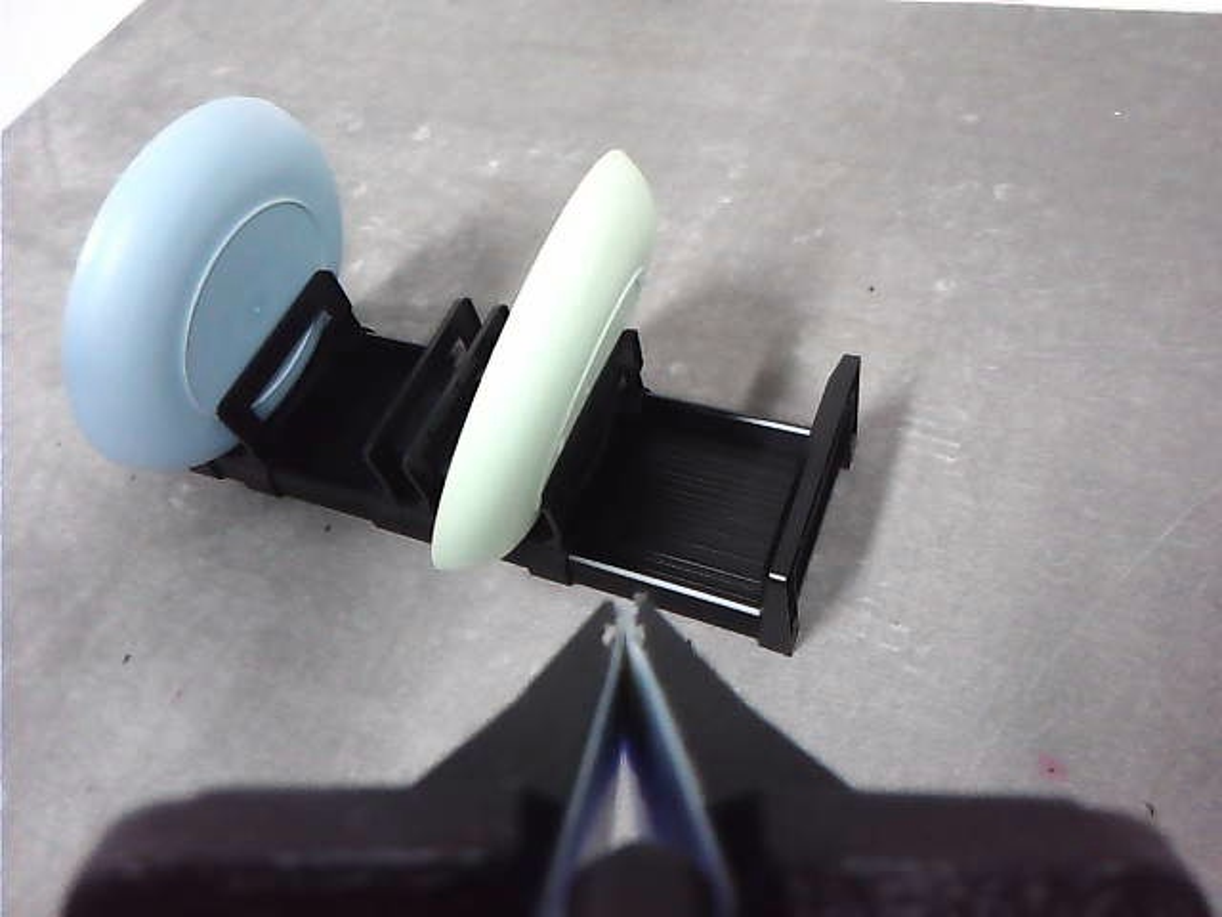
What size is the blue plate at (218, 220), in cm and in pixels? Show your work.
Real size ≈ 18.1 cm
Edges: (95, 447), (291, 118)
Apparent size = √((291 − 95)² + (447 − 118)²) = 383 px
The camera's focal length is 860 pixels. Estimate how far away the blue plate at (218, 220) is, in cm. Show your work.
Distance from the camera = focal length × real size / apparent size = 860 × 18.1 / 383 = 40.6 cm
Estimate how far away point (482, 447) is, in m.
0.293
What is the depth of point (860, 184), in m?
0.548
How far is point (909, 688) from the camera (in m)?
0.379
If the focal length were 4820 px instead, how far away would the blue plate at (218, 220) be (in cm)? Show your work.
Distance from the camera = focal length × real size / apparent size = 4820 × 18.1 / 383 = 227.8 cm
